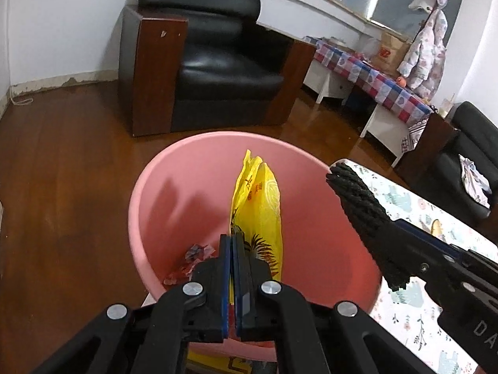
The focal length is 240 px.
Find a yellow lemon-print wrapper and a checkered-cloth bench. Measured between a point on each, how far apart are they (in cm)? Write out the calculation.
Yellow lemon-print wrapper: pixel (257, 200), depth ≈ 13.8 cm
Checkered-cloth bench: pixel (371, 74), depth ≈ 146.3 cm
Difference across the image ≈ 129.3 cm
Depth difference = 146.3 - 13.8 = 132.5 cm
Total distance = sqrt(difference across the image^2 + depth difference^2) = sqrt(129.3^2 + 132.5^2) = 185.1 cm
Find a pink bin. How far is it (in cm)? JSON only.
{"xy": [174, 212], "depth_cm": 25.4}
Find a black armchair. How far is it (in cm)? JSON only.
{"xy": [218, 58], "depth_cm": 107.1}
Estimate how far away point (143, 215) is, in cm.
17.2
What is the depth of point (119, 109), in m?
1.19
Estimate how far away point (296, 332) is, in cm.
5.6
